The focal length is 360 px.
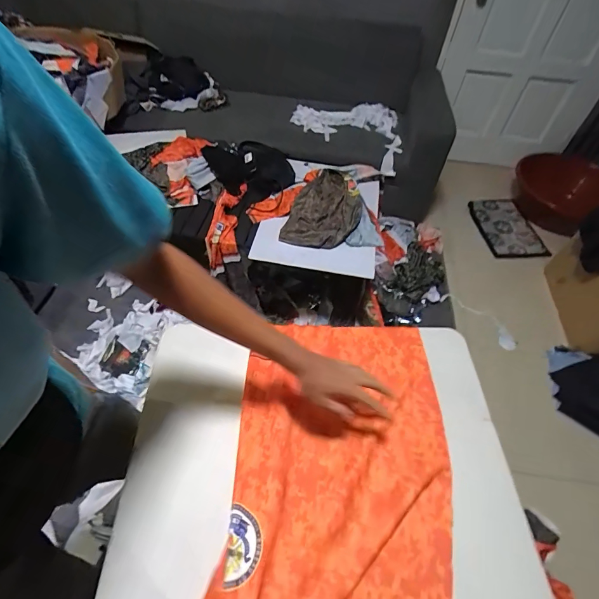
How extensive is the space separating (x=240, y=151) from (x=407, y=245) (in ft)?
2.908

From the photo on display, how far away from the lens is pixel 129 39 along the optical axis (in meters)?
1.771

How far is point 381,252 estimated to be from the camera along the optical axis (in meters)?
1.706

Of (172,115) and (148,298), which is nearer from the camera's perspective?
(148,298)

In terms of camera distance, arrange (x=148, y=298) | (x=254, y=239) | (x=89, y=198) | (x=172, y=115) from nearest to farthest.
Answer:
(x=89, y=198) → (x=254, y=239) → (x=148, y=298) → (x=172, y=115)

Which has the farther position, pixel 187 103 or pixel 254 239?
pixel 187 103

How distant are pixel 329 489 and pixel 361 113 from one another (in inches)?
75.17

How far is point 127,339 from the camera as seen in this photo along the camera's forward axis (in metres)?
1.441

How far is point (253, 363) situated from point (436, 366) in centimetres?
34.4

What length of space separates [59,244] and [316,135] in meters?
1.787

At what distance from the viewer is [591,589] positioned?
144.7cm

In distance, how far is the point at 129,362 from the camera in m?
1.394

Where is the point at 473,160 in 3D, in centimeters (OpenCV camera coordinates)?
(121.4, -96.7, 252.7)

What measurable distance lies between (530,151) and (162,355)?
260.8cm

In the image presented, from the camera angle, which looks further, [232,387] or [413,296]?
[413,296]

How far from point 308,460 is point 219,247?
87.7 centimetres

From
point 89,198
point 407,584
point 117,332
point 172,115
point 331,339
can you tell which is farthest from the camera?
point 172,115

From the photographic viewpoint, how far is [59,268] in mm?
286

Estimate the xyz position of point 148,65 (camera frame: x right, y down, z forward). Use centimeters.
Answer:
(-72.1, -111.3, 172.6)

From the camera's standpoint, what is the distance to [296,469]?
550 mm

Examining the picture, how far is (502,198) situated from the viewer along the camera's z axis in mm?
2270

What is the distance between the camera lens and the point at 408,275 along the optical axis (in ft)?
5.434

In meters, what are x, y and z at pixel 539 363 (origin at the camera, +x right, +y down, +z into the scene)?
(1.044, 0.281, 1.580)
